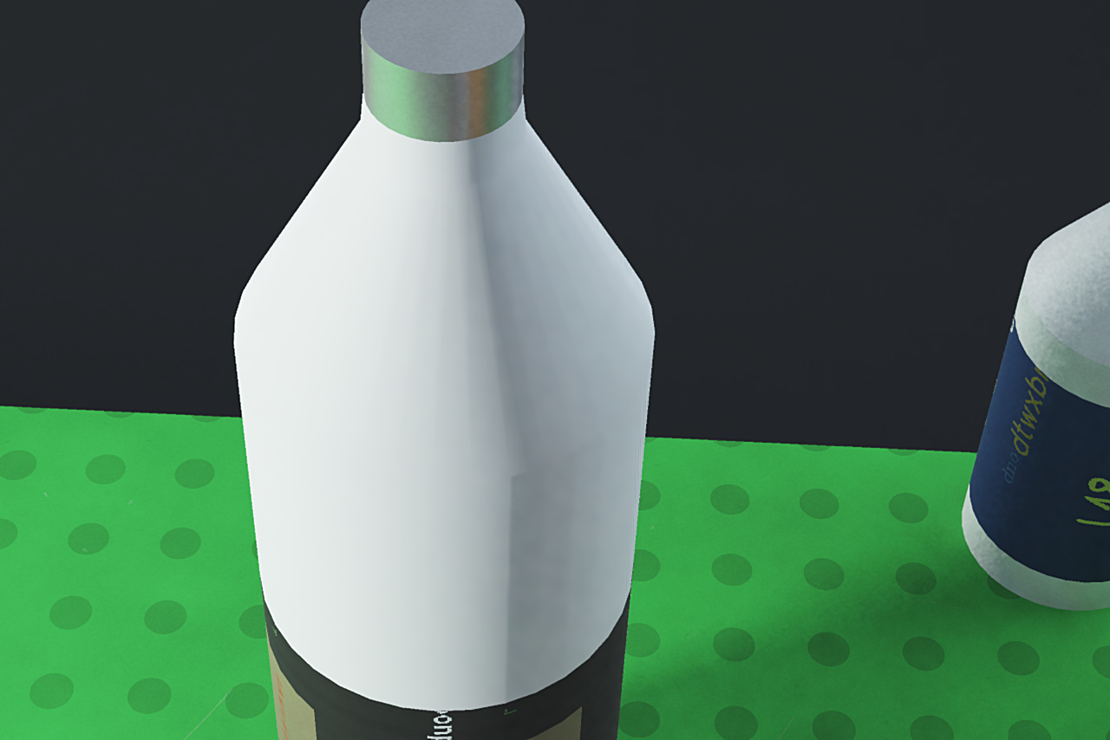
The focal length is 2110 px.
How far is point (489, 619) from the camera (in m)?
0.446
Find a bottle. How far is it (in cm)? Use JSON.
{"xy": [445, 412], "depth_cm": 40.7}
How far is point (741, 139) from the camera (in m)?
1.944
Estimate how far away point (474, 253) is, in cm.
39.8
